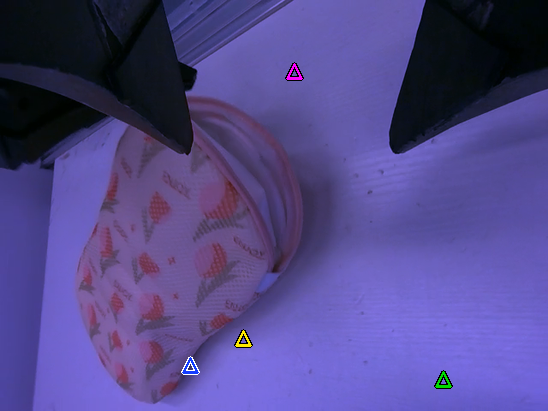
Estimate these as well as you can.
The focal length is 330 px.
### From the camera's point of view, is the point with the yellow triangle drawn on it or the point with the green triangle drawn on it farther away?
The point with the yellow triangle drawn on it.

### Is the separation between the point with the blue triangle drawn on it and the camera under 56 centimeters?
Yes.

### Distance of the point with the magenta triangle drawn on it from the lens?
28.3 centimeters.

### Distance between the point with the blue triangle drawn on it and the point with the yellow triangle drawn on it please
7.6 centimeters.

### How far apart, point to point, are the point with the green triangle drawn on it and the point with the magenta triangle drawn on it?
24.0 centimeters.

